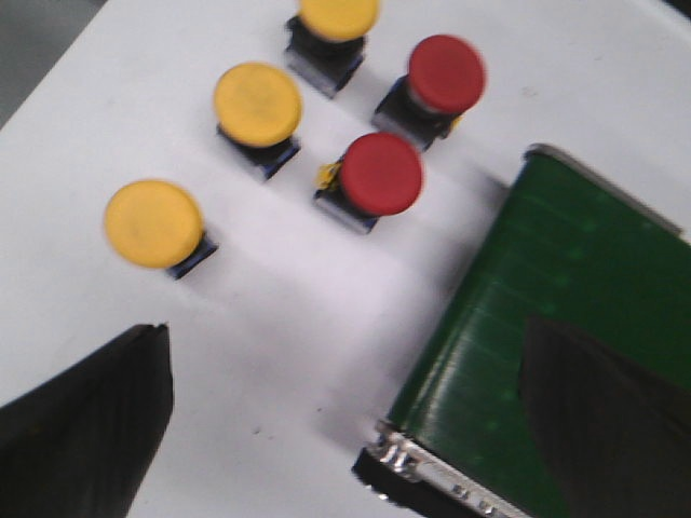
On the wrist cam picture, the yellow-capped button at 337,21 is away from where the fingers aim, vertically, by 0.078m up.
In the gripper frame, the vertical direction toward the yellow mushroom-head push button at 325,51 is up.
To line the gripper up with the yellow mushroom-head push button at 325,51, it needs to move 0.008m left.
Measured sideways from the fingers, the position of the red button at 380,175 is 0.017m right.
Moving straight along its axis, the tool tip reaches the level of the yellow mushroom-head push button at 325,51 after 0.187m.
